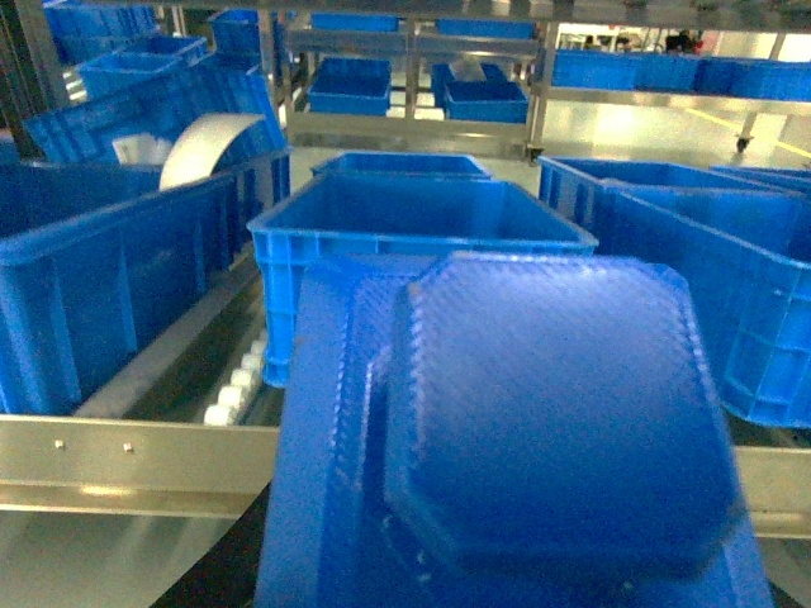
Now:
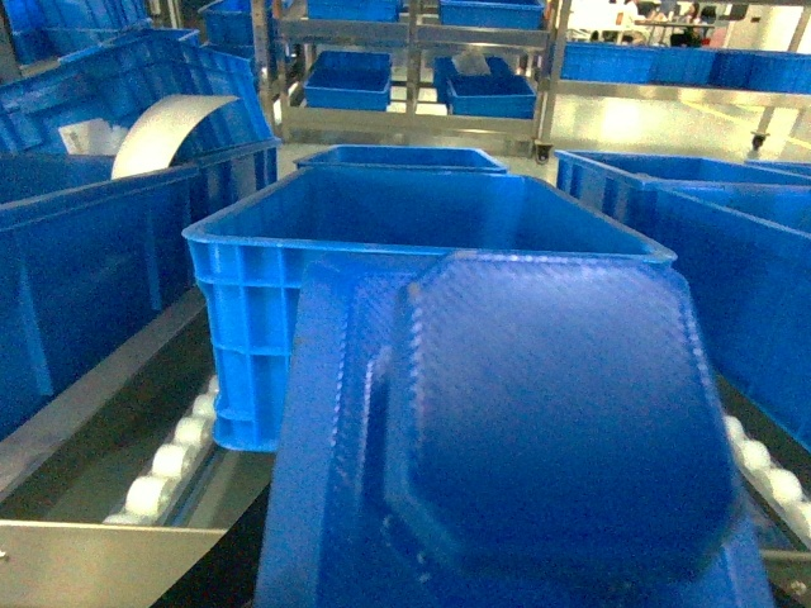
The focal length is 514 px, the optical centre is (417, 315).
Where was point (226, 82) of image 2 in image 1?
[248, 99]
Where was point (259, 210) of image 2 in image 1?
[292, 210]
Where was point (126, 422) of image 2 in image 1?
[191, 372]
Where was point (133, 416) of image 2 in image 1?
[195, 369]
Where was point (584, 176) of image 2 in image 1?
[561, 181]
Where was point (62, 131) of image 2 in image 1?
[115, 144]
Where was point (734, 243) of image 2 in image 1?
[664, 237]
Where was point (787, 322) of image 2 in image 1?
[697, 296]
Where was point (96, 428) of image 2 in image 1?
[174, 374]
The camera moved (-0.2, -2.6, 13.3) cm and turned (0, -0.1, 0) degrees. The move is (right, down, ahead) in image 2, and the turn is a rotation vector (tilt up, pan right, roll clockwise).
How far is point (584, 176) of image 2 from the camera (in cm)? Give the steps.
Same point in image 1: (561, 181)
Lens distortion: small
Without the rotation = (561, 181) rotated by (0, 0.1, 0) degrees = (562, 181)
Parallax in x = 562 - 584 = -22 px
Pixels from centre = 562 - 417 = 145 px
Depth = (focal length * move right - pixels from centre * move ahead) / parallax = (514 * (-0.2) - 145 * 13.3) / (-22) = (-102.8 - 1928.5) / (-22) = -2031.3 / (-22) = 92.3 cm
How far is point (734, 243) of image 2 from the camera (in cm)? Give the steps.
Same point in image 1: (664, 237)
Lens distortion: small
Without the rotation = (664, 237) rotated by (0, 0.1, 0) degrees = (665, 237)
Parallax in x = 665 - 734 = -69 px
Pixels from centre = 665 - 417 = 248 px
Depth = (focal length * move right - pixels from centre * move ahead) / parallax = (514 * (-0.2) - 248 * 13.3) / (-69) = (-102.8 - 3298.4) / (-69) = -3401.2 / (-69) = 49.3 cm
